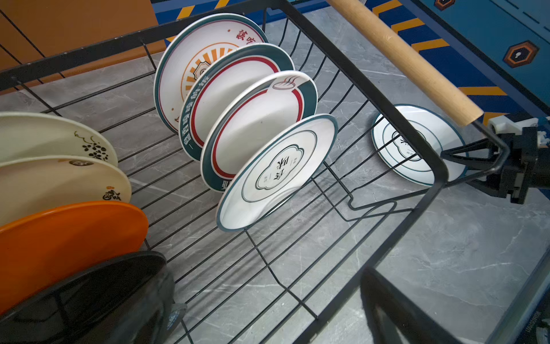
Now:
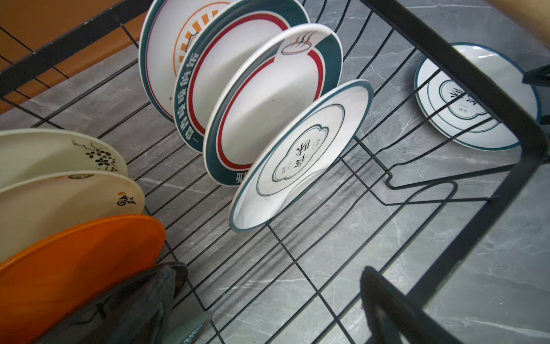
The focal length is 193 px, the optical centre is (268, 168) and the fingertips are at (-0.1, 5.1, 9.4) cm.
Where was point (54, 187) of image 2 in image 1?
[53, 170]
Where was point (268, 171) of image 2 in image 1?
[253, 178]
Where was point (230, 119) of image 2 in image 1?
[226, 132]
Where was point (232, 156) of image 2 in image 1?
[222, 164]
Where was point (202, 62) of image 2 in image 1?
[210, 84]
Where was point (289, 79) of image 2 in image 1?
[276, 108]
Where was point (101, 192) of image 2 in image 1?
[93, 183]
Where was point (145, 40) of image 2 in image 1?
[165, 60]
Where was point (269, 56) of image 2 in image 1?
[263, 88]
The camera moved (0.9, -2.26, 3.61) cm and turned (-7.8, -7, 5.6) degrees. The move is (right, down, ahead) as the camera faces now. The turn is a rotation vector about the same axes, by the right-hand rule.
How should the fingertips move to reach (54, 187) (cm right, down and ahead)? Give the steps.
Match in image 1: (53, 170)
Lens distortion: small
With the camera's turn undone = (53, 170) rotated by (7.8, 7, -5.6) degrees = (99, 163)
Disparity in x = 99 − 54 = 45 px
Pixels from centre = 99 − 268 = -169 px
Depth = (focal length × move right − pixels from centre × move ahead) ÷ disparity = (193 × 0.9 − (-169) × 3.61) ÷ 45 = (173.7 − (-610.09)) ÷ 45 = 783.79 ÷ 45 = 17.4 cm
Right of the camera = (x − centre x) × depth ÷ focal length = (54 − 268) × 17.4 ÷ 193 = -19.3 cm
Down from the camera = (y − centre y) × depth ÷ focal length = (187 − 168) × 17.4 ÷ 193 = 1.7 cm
From the fingertips = (right, down, depth) − fingertips = (-19.3, 1.7, 17.4) − (-0.1, 5.1, 9.4) = (-19.2, -3.4, 8.0) cm
Between the fingers? no
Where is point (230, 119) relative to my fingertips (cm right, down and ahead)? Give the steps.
Match in image 1: (226, 132)
Lens distortion: small, but non-square pixels can throw off triangulation
Estimated depth ≈ 17.1 cm
Right of the camera ≈ -3.3 cm
Down from the camera ≈ -4.0 cm
From the fingertips = (right, down, depth) − fingertips = (-3.3, -4.0, 17.1) − (-0.1, 5.1, 9.4) = (-3.2, -9.1, 7.7) cm
Between the fingers? no
